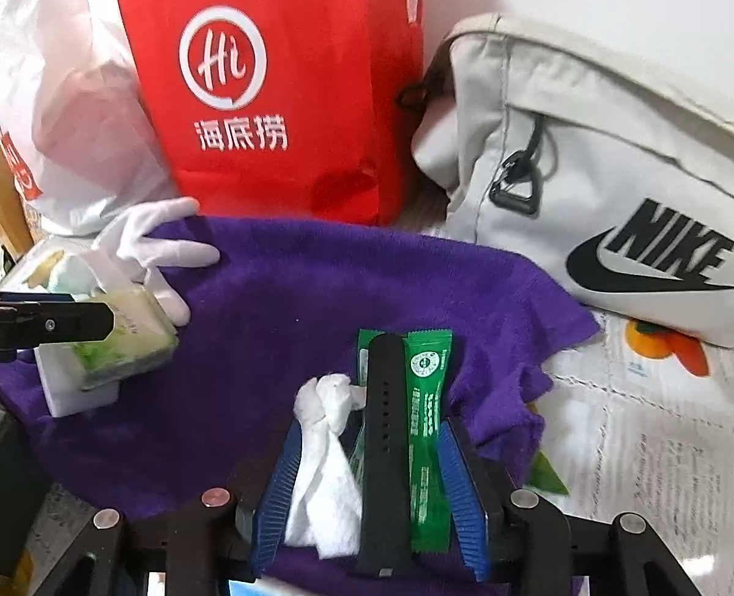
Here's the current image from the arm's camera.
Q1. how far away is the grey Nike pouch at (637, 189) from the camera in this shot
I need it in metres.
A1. 0.173 m.

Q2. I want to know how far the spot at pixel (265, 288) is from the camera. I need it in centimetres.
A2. 26.5 cm.

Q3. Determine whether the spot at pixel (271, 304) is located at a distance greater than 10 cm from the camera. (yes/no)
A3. Yes.

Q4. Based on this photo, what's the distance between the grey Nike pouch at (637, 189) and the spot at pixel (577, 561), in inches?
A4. 8.0 in.

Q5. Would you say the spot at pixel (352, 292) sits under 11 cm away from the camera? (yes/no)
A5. No.

